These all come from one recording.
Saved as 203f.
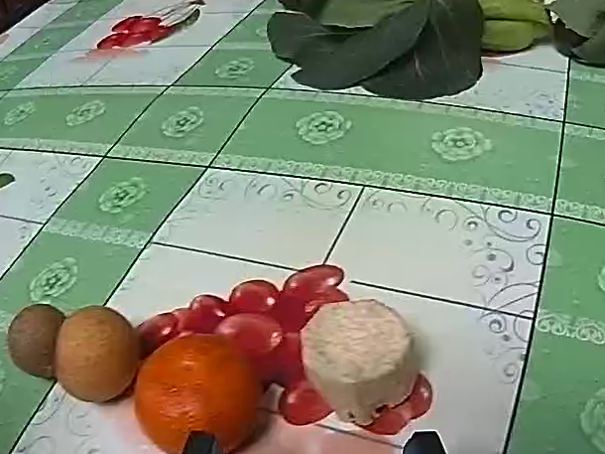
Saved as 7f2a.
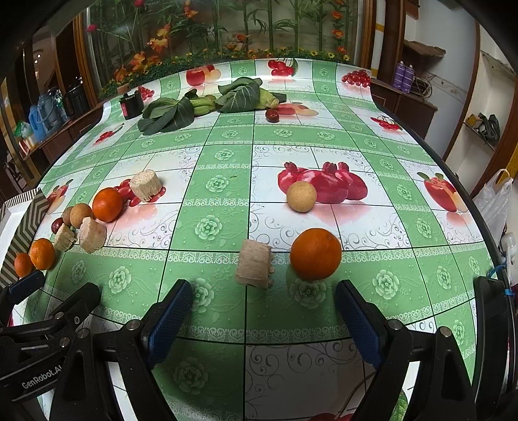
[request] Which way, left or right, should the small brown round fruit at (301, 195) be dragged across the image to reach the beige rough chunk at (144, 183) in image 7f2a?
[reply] Left
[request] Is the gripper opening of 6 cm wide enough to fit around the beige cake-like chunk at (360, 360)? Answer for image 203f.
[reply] Yep
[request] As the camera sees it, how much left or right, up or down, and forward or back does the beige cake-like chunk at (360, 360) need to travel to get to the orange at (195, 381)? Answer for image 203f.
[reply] Left 4.0 cm, down 0.5 cm, back 0.3 cm
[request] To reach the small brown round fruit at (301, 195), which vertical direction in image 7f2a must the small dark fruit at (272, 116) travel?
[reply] Down
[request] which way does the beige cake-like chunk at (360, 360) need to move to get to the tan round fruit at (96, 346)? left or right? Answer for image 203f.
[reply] Left
